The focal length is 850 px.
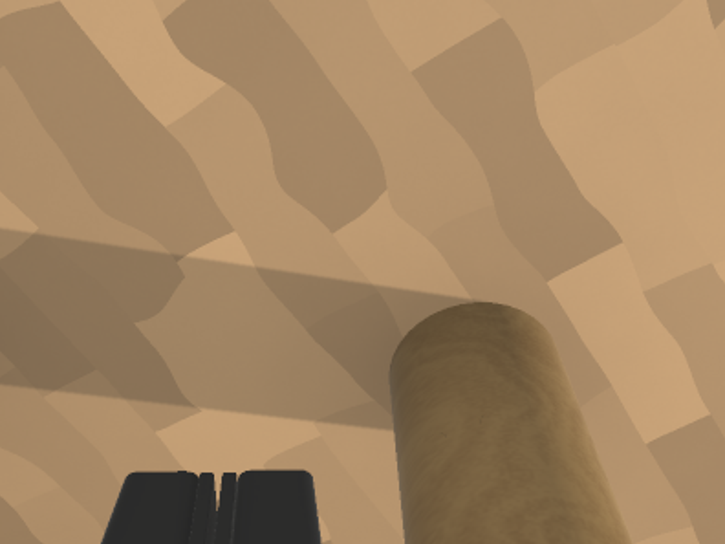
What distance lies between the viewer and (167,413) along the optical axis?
0.19 meters

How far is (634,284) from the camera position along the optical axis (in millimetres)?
175

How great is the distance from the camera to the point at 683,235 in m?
0.17

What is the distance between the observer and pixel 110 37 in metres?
0.15

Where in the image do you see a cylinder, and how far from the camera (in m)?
(515, 539), 0.121 m

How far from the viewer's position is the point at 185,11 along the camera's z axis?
0.14 meters

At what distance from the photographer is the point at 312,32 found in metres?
0.15

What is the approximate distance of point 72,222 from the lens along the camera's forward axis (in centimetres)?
16.4
